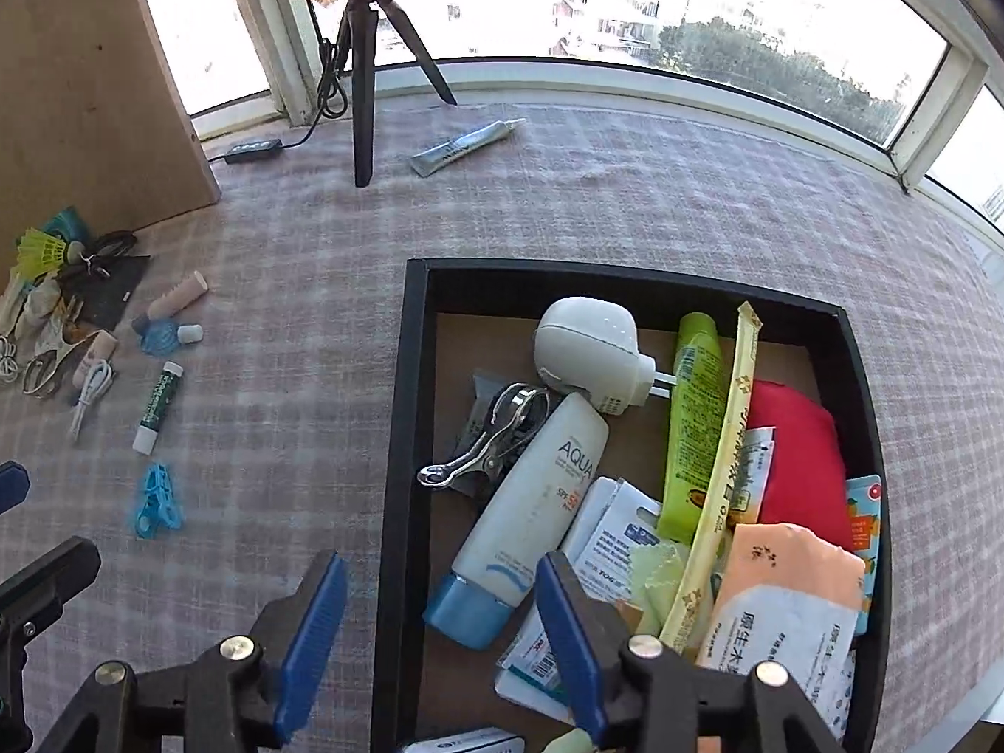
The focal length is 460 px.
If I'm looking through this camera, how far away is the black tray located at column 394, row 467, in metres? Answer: 0.219 metres
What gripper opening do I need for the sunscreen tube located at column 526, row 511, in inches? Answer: 1.7 inches
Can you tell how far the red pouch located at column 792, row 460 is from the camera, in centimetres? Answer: 20.2 centimetres
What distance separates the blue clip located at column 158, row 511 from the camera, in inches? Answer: 10.3 inches
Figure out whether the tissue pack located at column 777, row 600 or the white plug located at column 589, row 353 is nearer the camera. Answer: the tissue pack
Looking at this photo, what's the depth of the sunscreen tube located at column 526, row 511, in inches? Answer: 8.6 inches
